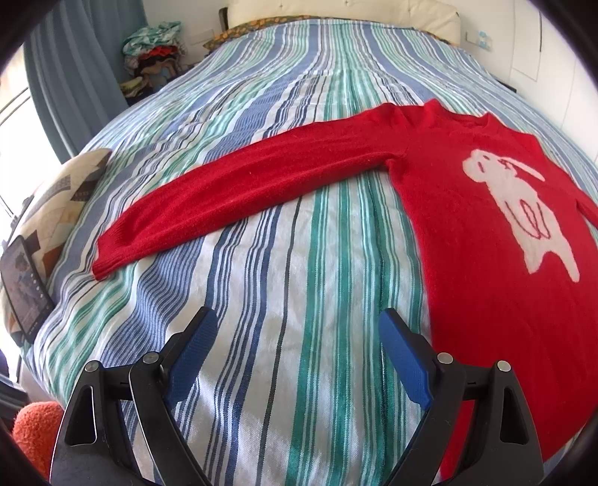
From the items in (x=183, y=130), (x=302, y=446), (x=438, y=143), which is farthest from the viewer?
(x=183, y=130)

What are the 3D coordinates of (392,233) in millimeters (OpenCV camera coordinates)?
(72, -10, 159)

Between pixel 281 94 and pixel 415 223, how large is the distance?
35.9cm

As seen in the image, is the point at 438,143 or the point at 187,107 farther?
the point at 187,107

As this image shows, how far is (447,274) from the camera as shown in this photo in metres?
0.130

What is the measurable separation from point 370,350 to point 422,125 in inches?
11.66

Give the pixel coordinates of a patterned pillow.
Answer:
(56,202)

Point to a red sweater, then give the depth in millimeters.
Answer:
(478, 239), 143 millimeters

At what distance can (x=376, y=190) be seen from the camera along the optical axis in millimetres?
187

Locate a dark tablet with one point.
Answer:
(24, 283)

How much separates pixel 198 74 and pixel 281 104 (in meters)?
0.867

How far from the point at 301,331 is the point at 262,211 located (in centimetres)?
10.4

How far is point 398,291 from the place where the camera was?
0.133 m

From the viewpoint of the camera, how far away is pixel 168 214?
0.201 m

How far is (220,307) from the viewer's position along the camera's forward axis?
0.143 m

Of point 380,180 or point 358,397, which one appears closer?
point 358,397

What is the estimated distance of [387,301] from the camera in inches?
5.15

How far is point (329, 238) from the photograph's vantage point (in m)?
0.163

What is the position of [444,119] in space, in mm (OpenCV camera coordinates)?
(233, -198, 261)

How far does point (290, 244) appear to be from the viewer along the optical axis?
164 mm
